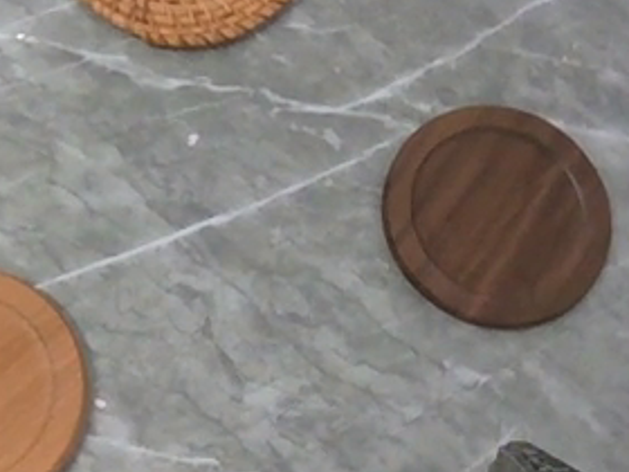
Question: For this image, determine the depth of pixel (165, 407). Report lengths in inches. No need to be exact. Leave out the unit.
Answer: 13

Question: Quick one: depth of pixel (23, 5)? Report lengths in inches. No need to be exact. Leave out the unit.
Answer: 15

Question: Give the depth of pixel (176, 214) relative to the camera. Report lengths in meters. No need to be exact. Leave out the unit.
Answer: 0.37

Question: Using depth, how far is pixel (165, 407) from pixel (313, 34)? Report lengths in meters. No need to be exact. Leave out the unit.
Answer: 0.16

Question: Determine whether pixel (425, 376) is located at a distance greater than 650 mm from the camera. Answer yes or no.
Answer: no

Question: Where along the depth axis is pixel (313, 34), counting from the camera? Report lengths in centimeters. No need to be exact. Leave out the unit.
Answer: 40

